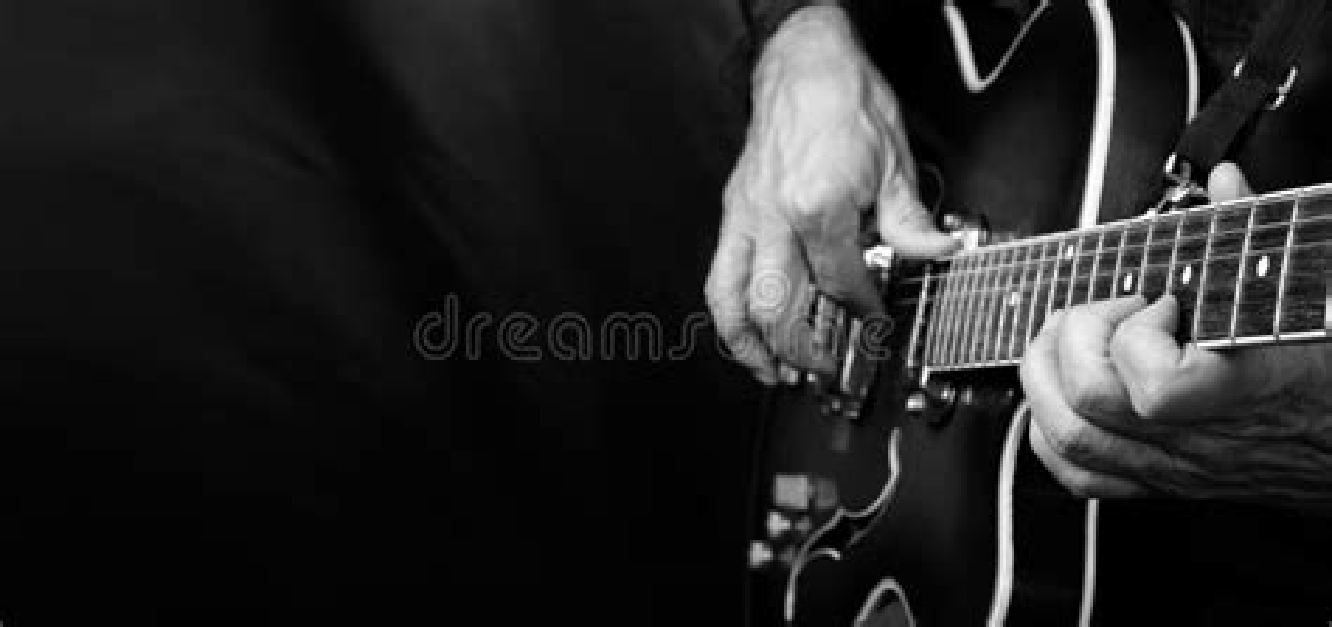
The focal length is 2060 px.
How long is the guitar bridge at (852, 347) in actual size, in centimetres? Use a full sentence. Tip to tip, the guitar bridge at (852, 347) measures about 8.5 centimetres.
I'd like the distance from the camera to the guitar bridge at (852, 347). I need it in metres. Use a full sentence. Seen from the camera, the guitar bridge at (852, 347) lies at a depth of 1.011 metres.
